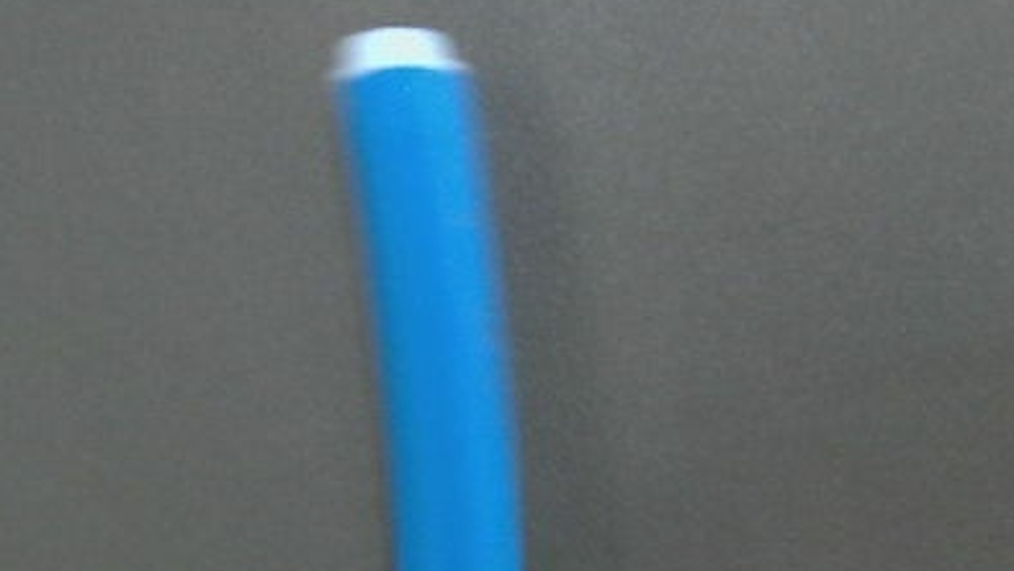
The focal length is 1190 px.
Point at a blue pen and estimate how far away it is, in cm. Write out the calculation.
Position in the image: (405, 88)
Edge pixels: (389, 464), (515, 454)
Apparent span = √((515 − 389)² + (464 − 454)²) = 126 px
True span ≈ 1.6 cm
Depth = focal length × true span / apparent span = 1190 × 1.6 / 126 = 15.1 cm
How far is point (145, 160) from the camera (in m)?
0.162
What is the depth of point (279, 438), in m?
0.157
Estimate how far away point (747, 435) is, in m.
0.153
